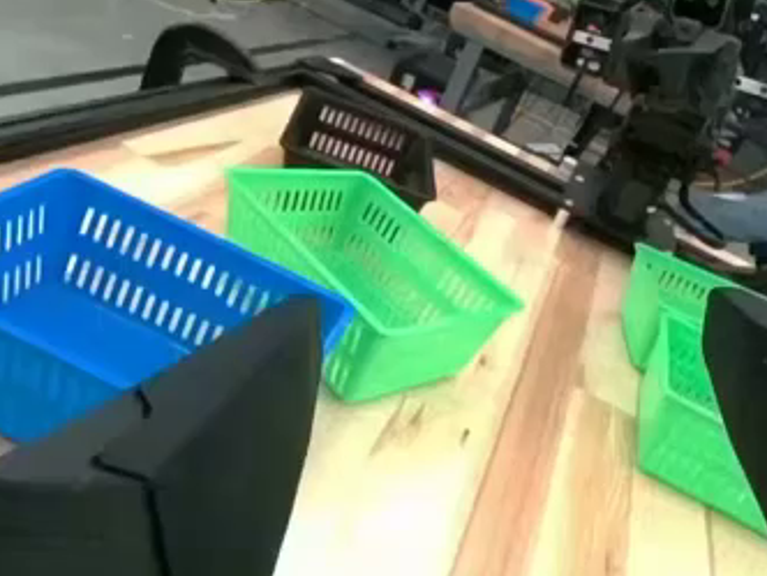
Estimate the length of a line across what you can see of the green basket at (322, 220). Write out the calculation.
True size ≈ 16.3 cm
Opposite edges: (229, 180), (457, 371)
Size in the image = √((457 − 229)² + (371 − 180)²) = 297 px
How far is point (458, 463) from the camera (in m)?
0.361
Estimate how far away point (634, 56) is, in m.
0.545
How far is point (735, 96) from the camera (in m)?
0.562
